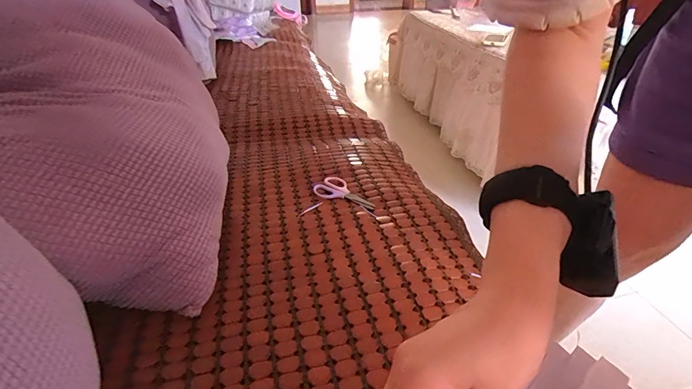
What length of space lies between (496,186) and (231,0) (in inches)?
64.38

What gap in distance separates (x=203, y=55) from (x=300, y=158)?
0.533m

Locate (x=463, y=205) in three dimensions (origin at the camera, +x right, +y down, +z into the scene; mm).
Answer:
(669, 62, 2073)

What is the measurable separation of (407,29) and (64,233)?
185.4 centimetres

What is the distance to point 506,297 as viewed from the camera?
0.200 meters

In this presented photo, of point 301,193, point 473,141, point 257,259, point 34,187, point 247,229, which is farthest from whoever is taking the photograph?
point 473,141

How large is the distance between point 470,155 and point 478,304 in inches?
47.26

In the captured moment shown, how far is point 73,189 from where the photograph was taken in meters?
0.370

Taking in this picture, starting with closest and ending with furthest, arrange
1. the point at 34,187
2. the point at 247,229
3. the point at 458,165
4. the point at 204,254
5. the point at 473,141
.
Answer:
the point at 34,187 < the point at 204,254 < the point at 247,229 < the point at 473,141 < the point at 458,165

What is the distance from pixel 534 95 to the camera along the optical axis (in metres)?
0.258

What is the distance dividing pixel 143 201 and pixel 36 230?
0.095 metres

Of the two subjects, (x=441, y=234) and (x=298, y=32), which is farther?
(x=298, y=32)

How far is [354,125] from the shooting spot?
2.969ft

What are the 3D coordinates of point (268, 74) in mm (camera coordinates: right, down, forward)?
(-247, -385, 1167)

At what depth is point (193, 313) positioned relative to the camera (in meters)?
0.427

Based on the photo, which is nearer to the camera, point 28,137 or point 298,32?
point 28,137

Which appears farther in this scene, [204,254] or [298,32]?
[298,32]

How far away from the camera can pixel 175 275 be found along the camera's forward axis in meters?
0.410

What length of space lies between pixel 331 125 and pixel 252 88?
12.94 inches

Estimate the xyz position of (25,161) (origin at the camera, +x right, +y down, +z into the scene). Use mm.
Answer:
(-318, -32, 362)

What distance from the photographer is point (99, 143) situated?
401mm

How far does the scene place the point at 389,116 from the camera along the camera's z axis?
2.308 meters

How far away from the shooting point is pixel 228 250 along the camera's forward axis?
52.3 centimetres
